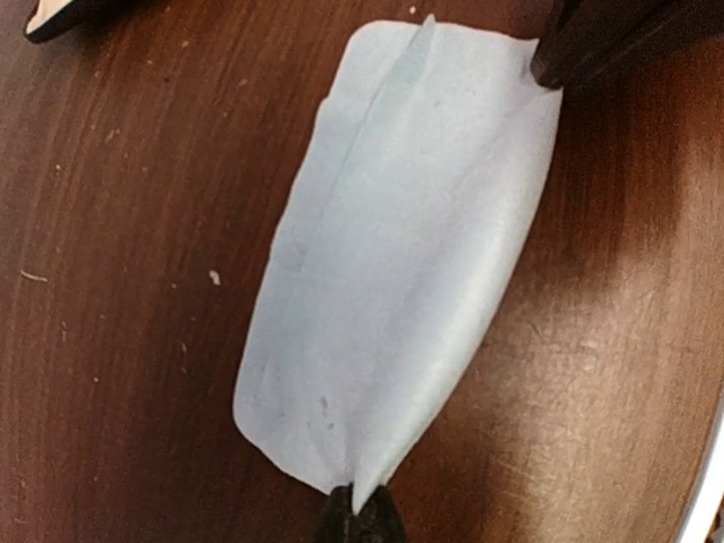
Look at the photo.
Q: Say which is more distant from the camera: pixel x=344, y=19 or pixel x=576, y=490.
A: pixel x=344, y=19
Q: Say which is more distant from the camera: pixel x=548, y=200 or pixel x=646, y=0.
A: pixel x=548, y=200
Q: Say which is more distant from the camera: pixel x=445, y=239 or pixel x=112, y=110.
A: pixel x=112, y=110
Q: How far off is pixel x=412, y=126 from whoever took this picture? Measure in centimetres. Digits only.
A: 12.3
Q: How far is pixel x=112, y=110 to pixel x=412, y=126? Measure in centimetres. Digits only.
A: 11.6
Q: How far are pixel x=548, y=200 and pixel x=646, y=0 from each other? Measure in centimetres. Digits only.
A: 5.9
